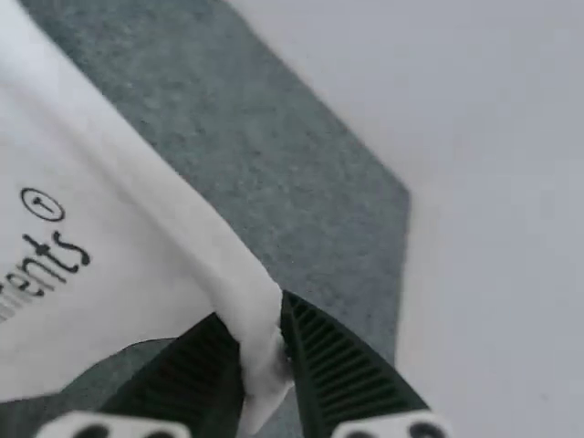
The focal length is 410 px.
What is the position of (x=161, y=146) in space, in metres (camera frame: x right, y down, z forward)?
(-0.127, -0.067, 0.377)

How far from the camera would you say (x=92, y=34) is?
34.6 cm

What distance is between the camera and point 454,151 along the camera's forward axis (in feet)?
2.042

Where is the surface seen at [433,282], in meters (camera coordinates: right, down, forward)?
(0.184, 0.088, 0.572)

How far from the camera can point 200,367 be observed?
92 millimetres

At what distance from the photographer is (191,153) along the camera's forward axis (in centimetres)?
39.8

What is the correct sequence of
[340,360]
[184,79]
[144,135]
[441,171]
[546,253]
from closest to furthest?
[340,360] → [144,135] → [184,79] → [546,253] → [441,171]

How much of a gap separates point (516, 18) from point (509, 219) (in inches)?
9.29

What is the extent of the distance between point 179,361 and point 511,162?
0.574m

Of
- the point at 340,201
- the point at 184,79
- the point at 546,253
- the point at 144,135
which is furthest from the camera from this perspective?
the point at 340,201

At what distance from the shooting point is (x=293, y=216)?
49.1 centimetres

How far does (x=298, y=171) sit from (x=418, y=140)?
21.7 cm

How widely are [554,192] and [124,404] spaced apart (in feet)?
1.794

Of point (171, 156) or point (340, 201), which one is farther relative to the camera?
point (340, 201)

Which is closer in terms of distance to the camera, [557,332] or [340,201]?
[557,332]

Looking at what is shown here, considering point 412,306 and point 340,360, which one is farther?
point 412,306

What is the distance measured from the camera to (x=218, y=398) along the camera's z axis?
86 mm

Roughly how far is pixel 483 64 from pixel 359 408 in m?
0.513

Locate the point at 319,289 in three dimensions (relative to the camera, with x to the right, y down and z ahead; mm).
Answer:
(23, 87, 505)

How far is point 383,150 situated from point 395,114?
0.076 meters

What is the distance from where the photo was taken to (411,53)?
0.504 m

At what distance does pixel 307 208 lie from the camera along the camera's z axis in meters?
0.512

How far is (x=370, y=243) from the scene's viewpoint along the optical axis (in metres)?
0.605
